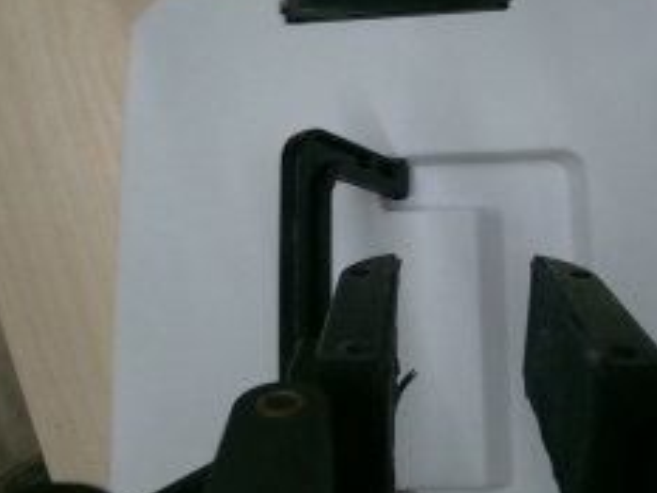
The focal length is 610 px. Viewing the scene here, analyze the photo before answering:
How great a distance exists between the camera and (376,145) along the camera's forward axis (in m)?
0.18

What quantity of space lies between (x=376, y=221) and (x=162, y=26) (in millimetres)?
92

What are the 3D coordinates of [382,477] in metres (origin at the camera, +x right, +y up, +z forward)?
(0.007, -0.030, 0.078)

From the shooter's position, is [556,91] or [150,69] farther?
[150,69]

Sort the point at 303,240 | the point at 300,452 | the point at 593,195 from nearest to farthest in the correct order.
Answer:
the point at 300,452 → the point at 303,240 → the point at 593,195

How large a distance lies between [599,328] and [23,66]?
0.756 ft

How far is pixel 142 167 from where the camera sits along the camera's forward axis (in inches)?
7.67

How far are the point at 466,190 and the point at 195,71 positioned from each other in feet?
0.30

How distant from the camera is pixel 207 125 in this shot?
0.19 metres

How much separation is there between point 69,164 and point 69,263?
0.04 meters

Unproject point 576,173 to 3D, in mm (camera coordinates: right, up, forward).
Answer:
(72, 21, 171)

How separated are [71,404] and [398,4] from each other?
170mm

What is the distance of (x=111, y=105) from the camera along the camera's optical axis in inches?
9.05

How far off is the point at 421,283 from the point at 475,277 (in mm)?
15

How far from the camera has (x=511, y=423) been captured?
0.17 metres

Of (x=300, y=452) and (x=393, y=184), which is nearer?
(x=300, y=452)

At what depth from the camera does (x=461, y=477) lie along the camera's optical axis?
0.546 feet

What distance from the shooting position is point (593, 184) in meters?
0.17

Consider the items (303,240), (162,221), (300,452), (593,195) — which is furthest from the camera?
(162,221)

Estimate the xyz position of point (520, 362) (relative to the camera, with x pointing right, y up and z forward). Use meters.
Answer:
(0.055, -0.033, 0.171)

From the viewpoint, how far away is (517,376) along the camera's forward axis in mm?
171

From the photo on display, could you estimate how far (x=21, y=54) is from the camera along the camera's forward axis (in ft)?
0.79

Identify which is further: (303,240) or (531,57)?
(531,57)
